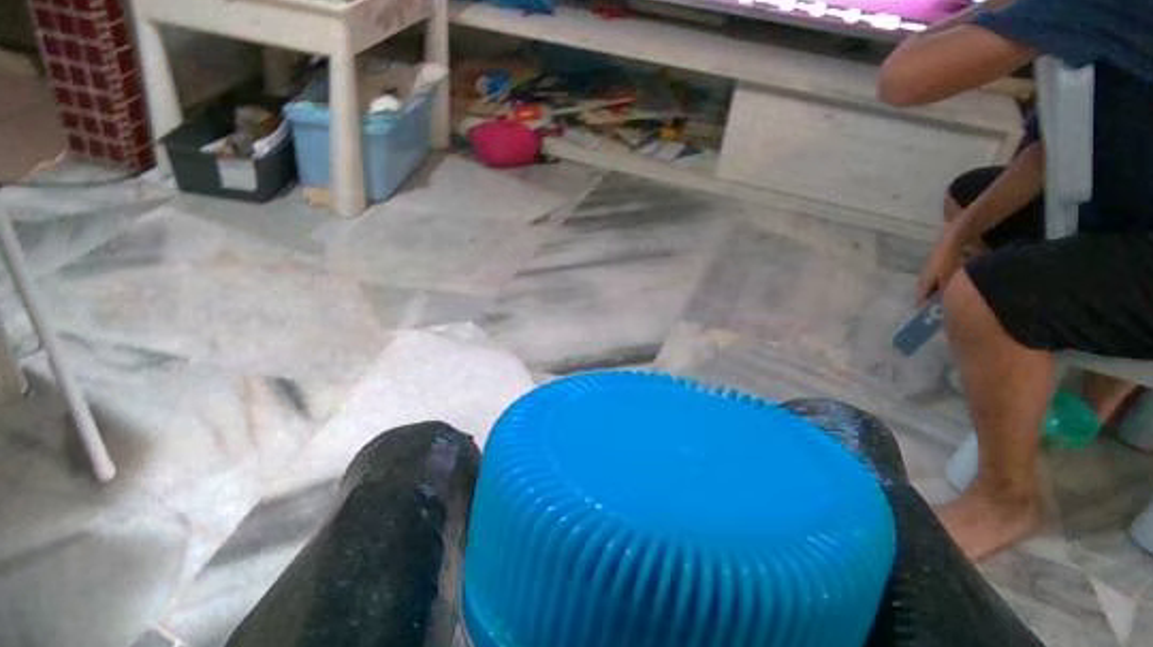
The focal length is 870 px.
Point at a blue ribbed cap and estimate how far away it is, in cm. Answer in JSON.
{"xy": [684, 549], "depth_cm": 5.6}
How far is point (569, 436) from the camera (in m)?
0.066
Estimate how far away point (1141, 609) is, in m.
1.090
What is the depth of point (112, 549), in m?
1.027
